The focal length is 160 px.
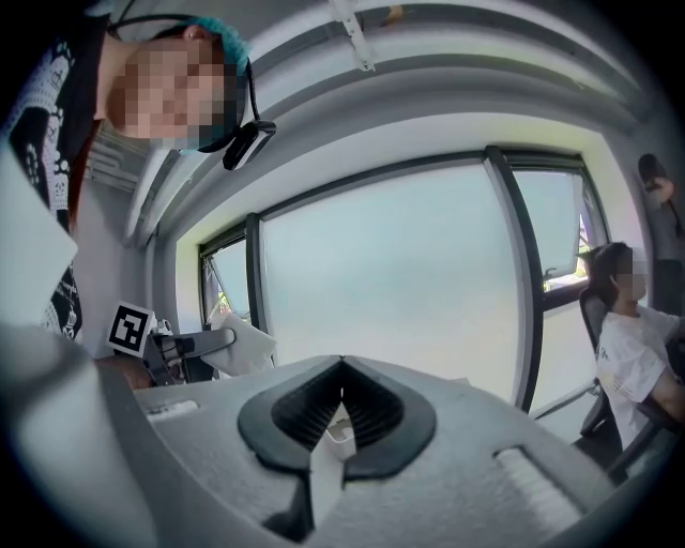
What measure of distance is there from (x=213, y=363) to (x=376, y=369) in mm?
256

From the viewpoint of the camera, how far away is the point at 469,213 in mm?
717

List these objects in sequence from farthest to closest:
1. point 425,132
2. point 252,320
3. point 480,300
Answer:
point 252,320 → point 480,300 → point 425,132

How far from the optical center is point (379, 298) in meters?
0.86

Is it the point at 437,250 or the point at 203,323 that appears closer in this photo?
the point at 437,250

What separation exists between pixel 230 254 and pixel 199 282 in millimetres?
587

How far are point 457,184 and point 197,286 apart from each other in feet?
7.88

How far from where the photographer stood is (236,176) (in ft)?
2.67

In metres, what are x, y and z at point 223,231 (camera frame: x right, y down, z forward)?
(-1.110, -0.394, 1.242)

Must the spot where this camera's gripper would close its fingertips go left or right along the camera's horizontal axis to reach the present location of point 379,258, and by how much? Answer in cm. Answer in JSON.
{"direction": "right", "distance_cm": 19.3}

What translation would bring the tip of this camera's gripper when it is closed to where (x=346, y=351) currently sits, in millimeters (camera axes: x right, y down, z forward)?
(12, 404, 807)

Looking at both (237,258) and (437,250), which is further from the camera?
(237,258)

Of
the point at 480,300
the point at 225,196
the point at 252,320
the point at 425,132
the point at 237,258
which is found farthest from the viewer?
the point at 237,258

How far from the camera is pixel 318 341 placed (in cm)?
97.5

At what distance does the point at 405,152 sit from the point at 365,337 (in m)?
1.04

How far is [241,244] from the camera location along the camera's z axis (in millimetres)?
1252

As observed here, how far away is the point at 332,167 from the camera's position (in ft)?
2.57

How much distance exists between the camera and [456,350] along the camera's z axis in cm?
71.8

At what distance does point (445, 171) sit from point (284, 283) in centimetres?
123.6

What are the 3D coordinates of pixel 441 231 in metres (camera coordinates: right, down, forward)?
(0.506, -0.229, 0.767)

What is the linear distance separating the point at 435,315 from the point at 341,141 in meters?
0.96

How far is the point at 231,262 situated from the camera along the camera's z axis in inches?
51.76

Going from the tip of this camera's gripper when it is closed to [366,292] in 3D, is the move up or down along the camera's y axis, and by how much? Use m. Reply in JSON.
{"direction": "down", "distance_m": 0.045}

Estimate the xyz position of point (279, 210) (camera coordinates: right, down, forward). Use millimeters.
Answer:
(-459, -455, 1046)

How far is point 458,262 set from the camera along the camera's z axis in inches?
28.95

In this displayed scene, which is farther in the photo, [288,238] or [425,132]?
[288,238]

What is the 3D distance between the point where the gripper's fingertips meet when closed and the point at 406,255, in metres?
0.81
